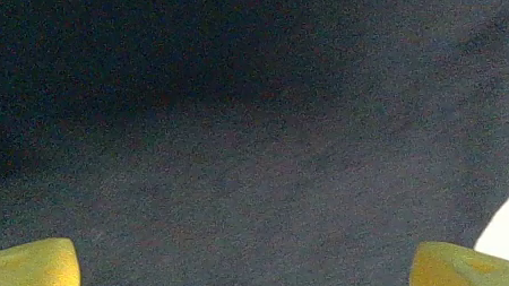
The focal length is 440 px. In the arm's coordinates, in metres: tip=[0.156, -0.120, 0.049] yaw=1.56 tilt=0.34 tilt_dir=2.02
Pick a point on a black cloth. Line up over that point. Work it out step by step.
Black cloth: at (214, 113)
Where the gripper would land: (206, 183)
Offset right in the picture ≈ 0.003 m
Offset up in the picture ≈ 0.021 m
Picture right, in the arm's axes = (cos(yaw), sin(yaw)) = (cos(1.56), sin(1.56)) = (0.011, 1.000)
Picture up, in the arm's axes = (-sin(yaw), cos(yaw)) = (-1.000, 0.011)
Move = offset right × picture right + offset up × picture up = 0.003 × (0.011, 1.000) + 0.021 × (-1.000, 0.011) = (-0.021, 0.003) m
Target = tip + move = (0.156, -0.120) + (-0.021, 0.003) = (0.135, -0.117) m
Length of the move = √((-0.021)² + 0.003²) = 0.021 m
Lined up before the move (within 0.02 m)? 0.021 ≥ 0.02, so no
